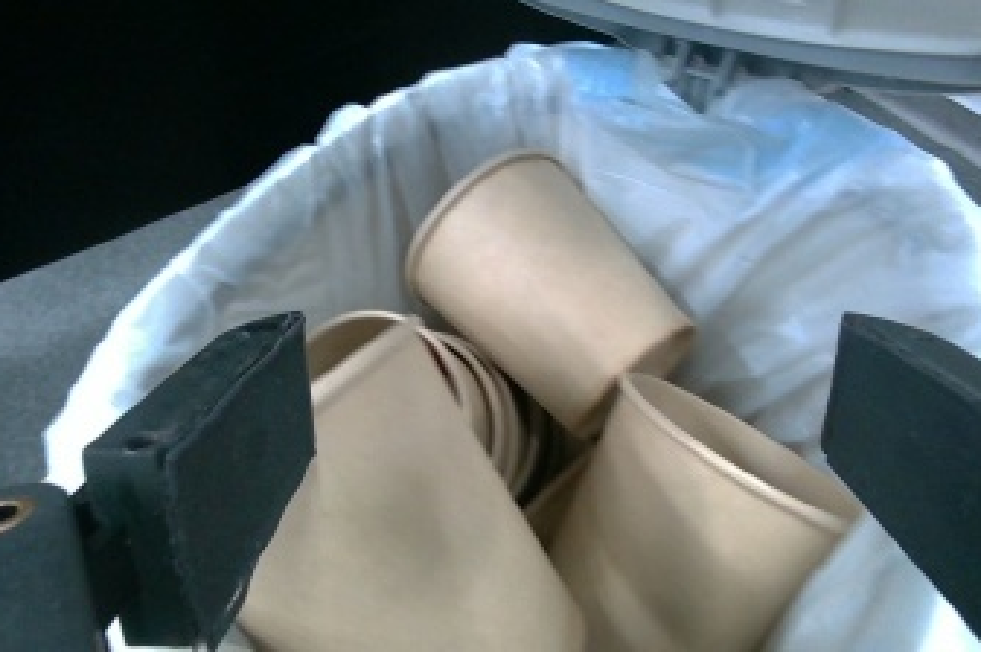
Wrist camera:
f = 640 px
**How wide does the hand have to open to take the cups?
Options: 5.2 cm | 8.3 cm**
8.3 cm

